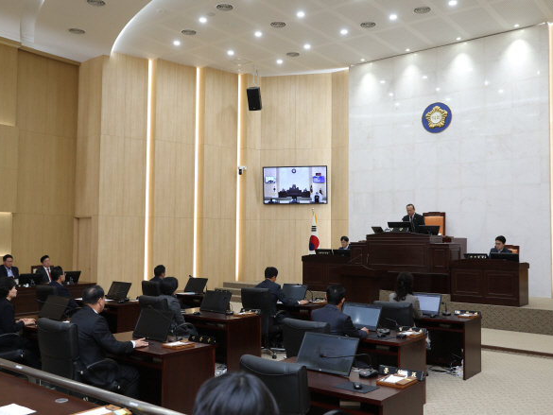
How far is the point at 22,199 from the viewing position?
36.2 feet

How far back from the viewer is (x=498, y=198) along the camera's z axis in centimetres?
1089

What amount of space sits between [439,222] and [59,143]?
9.33 meters

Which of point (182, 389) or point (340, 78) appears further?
point (340, 78)

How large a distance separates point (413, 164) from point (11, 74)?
9579mm

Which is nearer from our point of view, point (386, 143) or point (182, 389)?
point (182, 389)

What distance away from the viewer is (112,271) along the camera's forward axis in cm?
1143

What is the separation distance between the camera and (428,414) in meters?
4.47

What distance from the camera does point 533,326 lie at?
320 inches

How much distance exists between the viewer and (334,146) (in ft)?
44.4

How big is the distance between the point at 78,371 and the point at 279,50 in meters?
10.1

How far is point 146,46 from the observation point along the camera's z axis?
38.0 ft

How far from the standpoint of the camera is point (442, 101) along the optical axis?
1176cm

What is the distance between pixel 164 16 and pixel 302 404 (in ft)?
30.9

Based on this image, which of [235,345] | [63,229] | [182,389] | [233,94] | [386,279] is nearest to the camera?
[182,389]

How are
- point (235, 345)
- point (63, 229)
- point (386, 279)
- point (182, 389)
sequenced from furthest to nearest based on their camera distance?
point (63, 229), point (386, 279), point (235, 345), point (182, 389)

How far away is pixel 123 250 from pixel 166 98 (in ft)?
13.3

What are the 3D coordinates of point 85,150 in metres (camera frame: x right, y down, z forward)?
(-4.62, -1.37, 11.67)

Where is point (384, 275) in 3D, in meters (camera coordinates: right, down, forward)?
(2.01, 1.27, 9.06)

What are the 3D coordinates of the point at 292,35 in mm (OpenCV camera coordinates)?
(374, -4021, 11335)

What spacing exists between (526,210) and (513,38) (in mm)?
3818

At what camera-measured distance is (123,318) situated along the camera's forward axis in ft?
22.4
